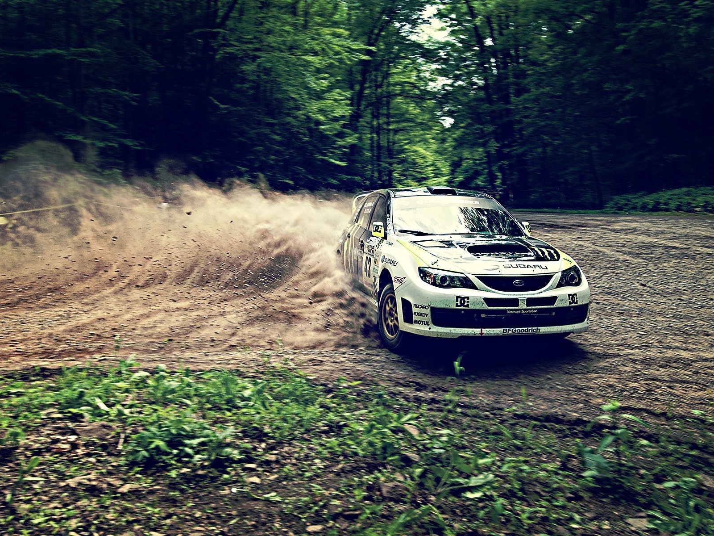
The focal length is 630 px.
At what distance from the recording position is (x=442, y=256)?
266 inches

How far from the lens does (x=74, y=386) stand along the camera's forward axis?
5.36 meters

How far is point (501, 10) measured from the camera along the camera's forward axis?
3340 centimetres

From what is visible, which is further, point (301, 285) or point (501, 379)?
point (301, 285)

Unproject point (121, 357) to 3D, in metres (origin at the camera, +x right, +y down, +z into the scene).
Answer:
(-2.41, 0.91, 6.57)

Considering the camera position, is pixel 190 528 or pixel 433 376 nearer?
pixel 190 528

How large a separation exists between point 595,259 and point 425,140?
24754 millimetres

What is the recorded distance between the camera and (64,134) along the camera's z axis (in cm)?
1846

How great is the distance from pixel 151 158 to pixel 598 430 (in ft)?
65.9

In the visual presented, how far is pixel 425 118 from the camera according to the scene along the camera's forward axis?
3644cm

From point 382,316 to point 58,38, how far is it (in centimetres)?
1561

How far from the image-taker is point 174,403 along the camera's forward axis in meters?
5.19

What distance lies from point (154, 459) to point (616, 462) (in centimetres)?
316

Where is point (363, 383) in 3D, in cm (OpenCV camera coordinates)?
(7, 108, 592)

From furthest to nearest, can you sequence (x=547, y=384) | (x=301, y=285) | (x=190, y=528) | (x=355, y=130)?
(x=355, y=130) → (x=301, y=285) → (x=547, y=384) → (x=190, y=528)

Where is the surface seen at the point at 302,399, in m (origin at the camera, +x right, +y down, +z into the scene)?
(-0.47, 1.12, 5.44)

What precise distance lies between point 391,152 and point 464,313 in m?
28.6

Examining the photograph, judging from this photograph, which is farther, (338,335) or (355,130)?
(355,130)

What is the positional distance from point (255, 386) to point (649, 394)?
3512mm

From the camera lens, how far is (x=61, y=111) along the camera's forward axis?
1832 cm

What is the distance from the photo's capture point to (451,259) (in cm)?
666

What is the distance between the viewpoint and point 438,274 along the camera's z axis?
6515 millimetres

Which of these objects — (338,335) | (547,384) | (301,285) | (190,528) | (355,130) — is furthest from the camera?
(355,130)
